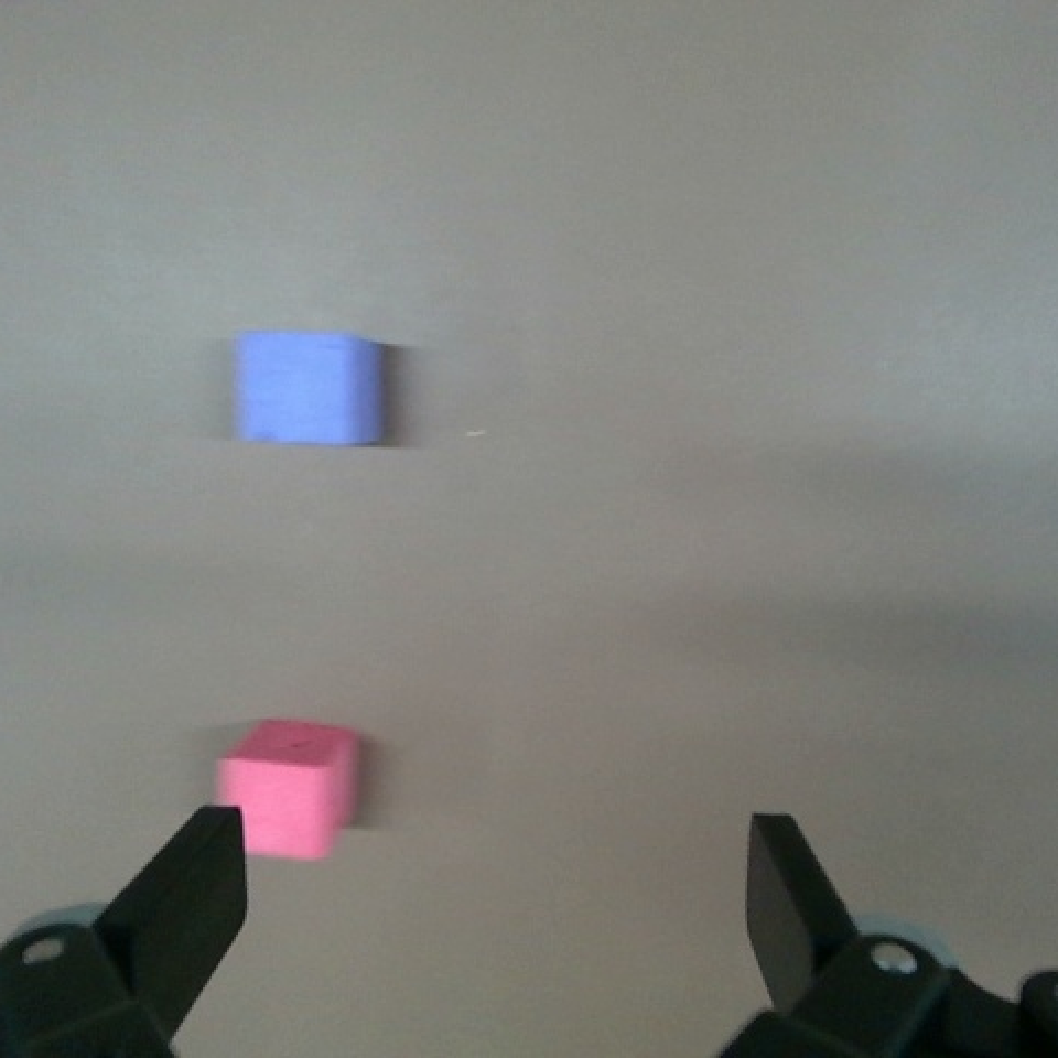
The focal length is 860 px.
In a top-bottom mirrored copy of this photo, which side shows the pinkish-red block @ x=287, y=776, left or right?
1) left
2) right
1)

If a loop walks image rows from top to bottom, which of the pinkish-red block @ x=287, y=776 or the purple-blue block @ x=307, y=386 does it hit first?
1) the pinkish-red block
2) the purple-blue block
2)

